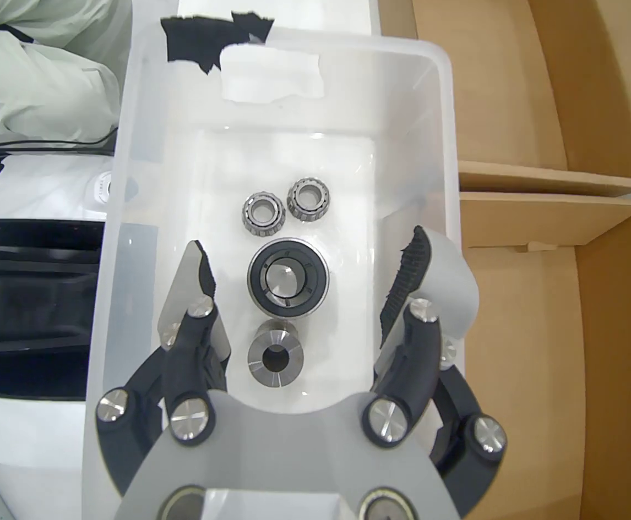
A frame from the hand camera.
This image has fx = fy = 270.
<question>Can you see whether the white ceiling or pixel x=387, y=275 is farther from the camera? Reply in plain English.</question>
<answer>This photo doesn't show any white ceiling.</answer>
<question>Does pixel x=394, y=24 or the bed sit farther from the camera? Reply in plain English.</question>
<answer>The camera can't see the bed from here.</answer>
